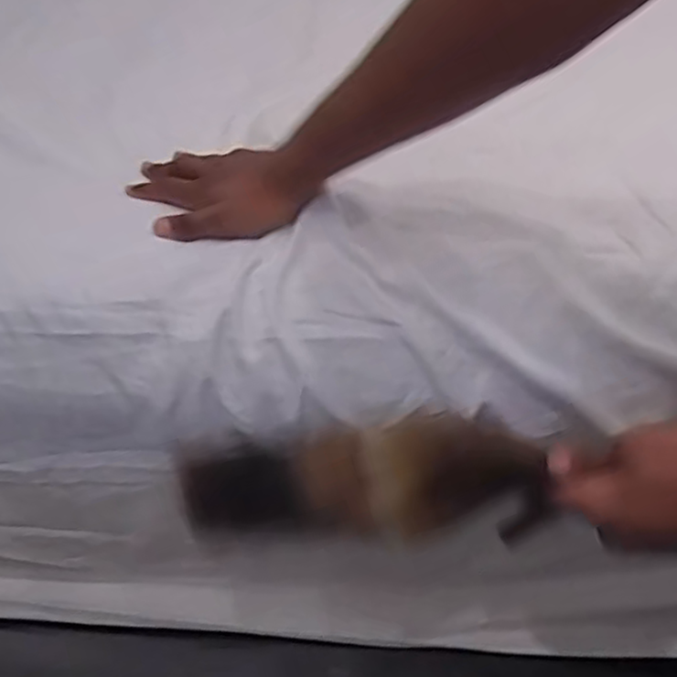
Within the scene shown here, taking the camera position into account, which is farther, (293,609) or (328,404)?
(293,609)

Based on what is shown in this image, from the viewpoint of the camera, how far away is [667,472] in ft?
1.216

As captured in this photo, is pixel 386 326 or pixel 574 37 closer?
pixel 574 37

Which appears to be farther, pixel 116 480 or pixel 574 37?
pixel 116 480

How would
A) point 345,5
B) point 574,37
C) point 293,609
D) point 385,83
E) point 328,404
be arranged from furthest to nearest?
point 345,5, point 293,609, point 328,404, point 385,83, point 574,37

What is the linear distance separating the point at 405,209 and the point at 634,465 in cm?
24.3

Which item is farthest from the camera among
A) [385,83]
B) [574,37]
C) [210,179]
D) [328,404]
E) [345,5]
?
[345,5]

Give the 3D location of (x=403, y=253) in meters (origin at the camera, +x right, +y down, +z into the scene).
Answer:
(0.045, -0.058, 0.488)

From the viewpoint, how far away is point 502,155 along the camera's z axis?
0.571m

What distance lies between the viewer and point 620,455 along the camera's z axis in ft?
1.284

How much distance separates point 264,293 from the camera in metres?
0.471

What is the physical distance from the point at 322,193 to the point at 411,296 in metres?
0.107

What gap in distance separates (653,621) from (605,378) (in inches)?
10.28

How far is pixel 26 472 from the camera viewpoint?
539 mm

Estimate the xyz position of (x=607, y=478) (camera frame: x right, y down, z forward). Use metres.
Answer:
(0.150, 0.079, 0.398)

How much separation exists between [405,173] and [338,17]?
46.2cm

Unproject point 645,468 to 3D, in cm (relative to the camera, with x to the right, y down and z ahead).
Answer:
(16.4, 7.0, 37.9)

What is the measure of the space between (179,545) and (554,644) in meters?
0.324

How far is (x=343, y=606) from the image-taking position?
61.3cm

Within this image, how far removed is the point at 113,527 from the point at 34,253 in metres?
0.236

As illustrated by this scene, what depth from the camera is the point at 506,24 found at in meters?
0.361

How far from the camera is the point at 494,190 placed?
537 millimetres

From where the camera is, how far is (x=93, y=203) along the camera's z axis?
0.553m
